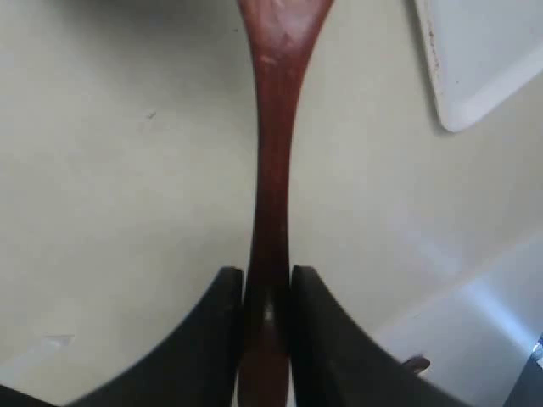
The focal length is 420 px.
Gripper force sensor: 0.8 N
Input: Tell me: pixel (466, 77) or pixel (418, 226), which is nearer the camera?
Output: pixel (466, 77)
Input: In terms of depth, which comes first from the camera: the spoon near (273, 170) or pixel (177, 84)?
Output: spoon near (273, 170)
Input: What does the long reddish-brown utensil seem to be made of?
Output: It seems to be made of wood.
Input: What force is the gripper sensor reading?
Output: The gripper force sensor reads 0.8 N.
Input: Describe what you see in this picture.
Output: Black gripper fingers are at the long, reddish-brown handle of what looks like a wooden spoon, above a pale surface with the corner of a white object at the top right.
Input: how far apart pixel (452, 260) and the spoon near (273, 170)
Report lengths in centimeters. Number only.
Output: 45.8
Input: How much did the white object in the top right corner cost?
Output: I can't tell its price from the photo.
